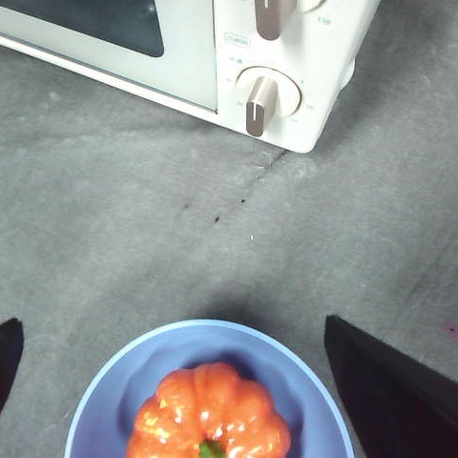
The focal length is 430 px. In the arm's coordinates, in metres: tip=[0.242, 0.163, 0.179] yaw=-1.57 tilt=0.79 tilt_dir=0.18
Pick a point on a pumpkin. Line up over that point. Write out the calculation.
Pumpkin: at (209, 415)
Where the gripper would land: (208, 366)
Gap right in the image ≈ 0.000 m
Gap up in the image ≈ -0.023 m
Image right, in the arm's axes = (cos(yaw), sin(yaw)) = (cos(-1.57), sin(-1.57)) = (0.001, -1.000)
Image up, in the arm's axes = (-sin(yaw), cos(yaw)) = (1.000, 0.001)
Move = gap right · image right + gap up · image up = 0.000 · (0.001, -1.000) + (-0.023) · (1.000, 0.001) = (-0.023, 0.000) m
Goal = tip + move = (0.242, 0.163) + (-0.023, 0.000) = (0.219, 0.163) m
Distance to move = √((-0.023)² + 0.000²) = 0.023 m
Lined up already (within 0.02 m)? 0.023 ≥ 0.02, so no
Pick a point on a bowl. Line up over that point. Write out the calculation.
Bowl: at (261, 348)
Where the gripper would land: (208, 366)
Gap right in the image ≈ 0.027 m
Gap up in the image ≈ 0.009 m
Image right, in the arm's axes = (cos(yaw), sin(yaw)) = (cos(-1.57), sin(-1.57)) = (0.001, -1.000)
Image up, in the arm's axes = (-sin(yaw), cos(yaw)) = (1.000, 0.001)
Move = gap right · image right + gap up · image up = 0.027 · (0.001, -1.000) + 0.009 · (1.000, 0.001) = (0.009, -0.027) m
Goal = tip + move = (0.242, 0.163) + (0.009, -0.027) = (0.251, 0.136) m
Distance to move = √(0.009² + (-0.027)²) = 0.028 m
Lined up already (within 0.02 m)? 0.028 ≥ 0.02, so no
